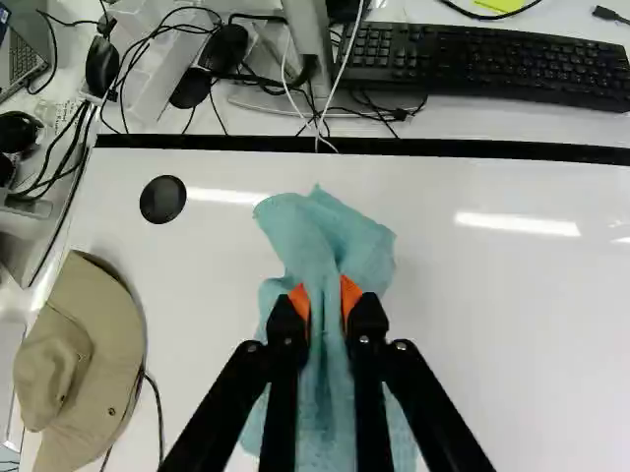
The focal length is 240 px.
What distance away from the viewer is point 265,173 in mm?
391

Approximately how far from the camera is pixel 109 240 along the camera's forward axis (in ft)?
1.336

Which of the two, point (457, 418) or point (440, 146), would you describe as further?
point (440, 146)

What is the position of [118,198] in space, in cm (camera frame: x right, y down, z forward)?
(-37.3, -8.7, 42.0)

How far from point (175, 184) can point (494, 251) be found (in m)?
0.516

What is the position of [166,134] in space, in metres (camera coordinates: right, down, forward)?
(-0.287, -0.204, 0.423)

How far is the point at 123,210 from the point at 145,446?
38.1cm

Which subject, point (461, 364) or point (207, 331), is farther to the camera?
point (207, 331)

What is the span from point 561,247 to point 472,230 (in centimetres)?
11.7

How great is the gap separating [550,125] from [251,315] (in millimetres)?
533

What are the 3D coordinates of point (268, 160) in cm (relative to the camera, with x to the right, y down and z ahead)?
(-9.5, -14.3, 39.4)

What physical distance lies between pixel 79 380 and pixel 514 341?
24.30 inches

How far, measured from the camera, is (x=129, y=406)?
346 mm

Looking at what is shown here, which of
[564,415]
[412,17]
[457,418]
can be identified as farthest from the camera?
[412,17]

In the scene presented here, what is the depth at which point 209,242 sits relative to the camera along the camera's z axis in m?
0.382

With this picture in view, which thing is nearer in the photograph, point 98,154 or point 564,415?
point 564,415

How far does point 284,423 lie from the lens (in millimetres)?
89

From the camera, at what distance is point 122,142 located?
43.8cm

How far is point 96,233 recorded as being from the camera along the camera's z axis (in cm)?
41.3

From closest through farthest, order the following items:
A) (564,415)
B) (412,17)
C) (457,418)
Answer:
(457,418), (564,415), (412,17)

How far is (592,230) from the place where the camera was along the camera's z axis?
31.3cm

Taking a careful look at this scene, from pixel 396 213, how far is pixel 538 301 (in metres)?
0.218

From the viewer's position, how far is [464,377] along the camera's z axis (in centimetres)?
30.2
